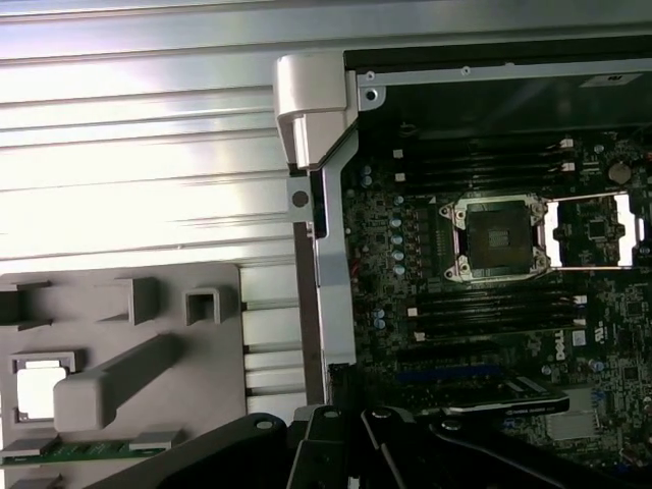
Input: what depth is the dark square socket near [498, 238] at
No need to be exact.
Output: 0.36 metres
Input: What's the z-distance of point [35, 23] from the camera? No need to be exact.
Output: 0.37 metres
Input: Depth to the cpu near [38, 387], please. No need to be exact.
Output: 0.34 metres
Input: Guess how far point [161, 303] is from the lens. No need to be exact.
Output: 0.37 metres
